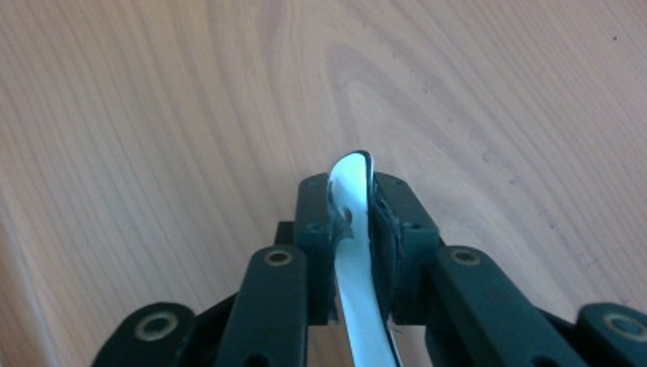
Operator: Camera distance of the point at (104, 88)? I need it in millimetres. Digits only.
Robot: 125
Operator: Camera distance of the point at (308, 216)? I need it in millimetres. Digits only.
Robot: 78
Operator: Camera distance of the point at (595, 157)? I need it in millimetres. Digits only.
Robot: 114
